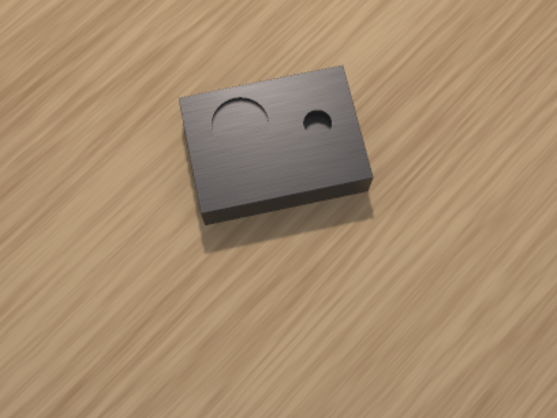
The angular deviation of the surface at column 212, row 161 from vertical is 90 degrees.
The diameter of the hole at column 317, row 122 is 0.022 m.
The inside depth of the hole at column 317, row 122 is 0.012 m.
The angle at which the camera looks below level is 75 degrees.
